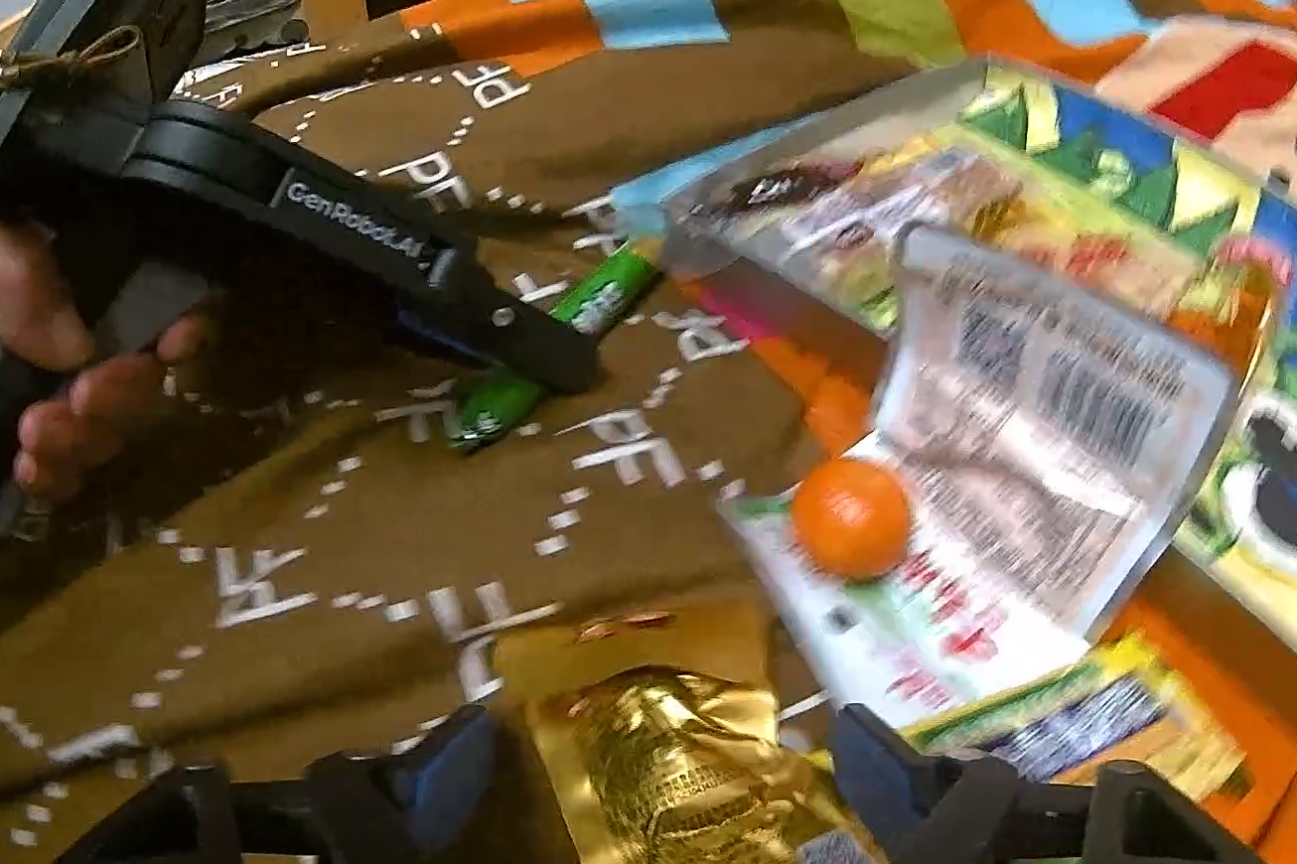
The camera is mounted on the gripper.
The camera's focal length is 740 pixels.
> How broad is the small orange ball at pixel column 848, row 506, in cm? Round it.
Looks like 3 cm.
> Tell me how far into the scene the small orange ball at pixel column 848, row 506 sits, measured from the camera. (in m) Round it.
Estimated at 0.19 m.
